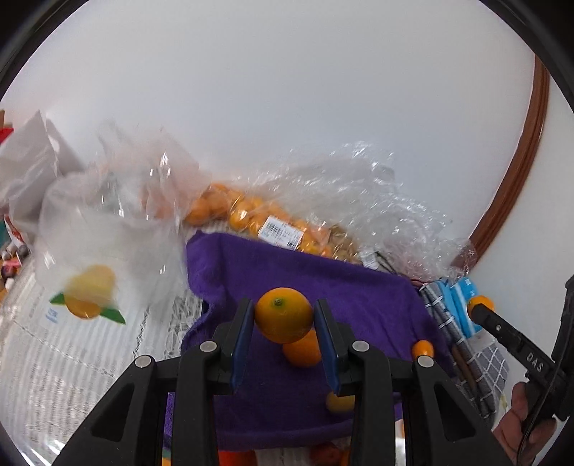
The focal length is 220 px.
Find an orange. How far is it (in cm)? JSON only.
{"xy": [283, 313], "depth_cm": 11.0}
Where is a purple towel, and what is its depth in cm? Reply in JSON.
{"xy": [278, 407], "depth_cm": 15.0}
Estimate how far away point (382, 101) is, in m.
0.302
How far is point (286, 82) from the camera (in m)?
0.277
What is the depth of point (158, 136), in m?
0.297
